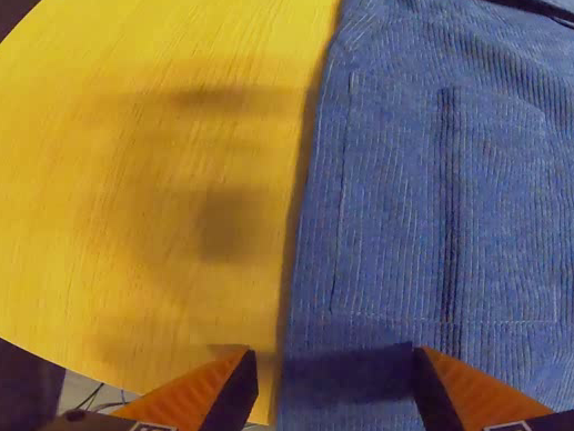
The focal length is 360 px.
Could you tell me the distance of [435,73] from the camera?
0.571ft

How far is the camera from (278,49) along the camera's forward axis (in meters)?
0.186

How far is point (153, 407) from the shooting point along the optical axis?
0.308 ft

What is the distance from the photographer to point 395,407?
13.4cm

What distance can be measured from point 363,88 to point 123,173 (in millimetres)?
135

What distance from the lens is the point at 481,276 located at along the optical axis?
0.142m

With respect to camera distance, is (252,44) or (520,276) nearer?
(520,276)

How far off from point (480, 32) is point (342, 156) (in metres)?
0.146

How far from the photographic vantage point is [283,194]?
165 millimetres

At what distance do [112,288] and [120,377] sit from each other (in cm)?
5.3

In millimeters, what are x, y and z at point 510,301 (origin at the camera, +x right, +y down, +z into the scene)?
(103, 45, 136)

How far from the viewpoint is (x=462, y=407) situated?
3.33 inches

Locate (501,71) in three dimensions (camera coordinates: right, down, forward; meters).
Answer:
(0.126, -0.103, 0.171)

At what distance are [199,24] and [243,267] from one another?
176 millimetres

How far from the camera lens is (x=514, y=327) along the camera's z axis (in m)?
0.132

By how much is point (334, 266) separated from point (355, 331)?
34mm

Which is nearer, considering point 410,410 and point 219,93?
point 410,410

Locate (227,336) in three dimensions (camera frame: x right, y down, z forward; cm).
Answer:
(-2.9, 6.2, 15.3)

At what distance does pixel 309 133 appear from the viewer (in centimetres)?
17.0

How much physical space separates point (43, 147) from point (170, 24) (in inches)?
4.76
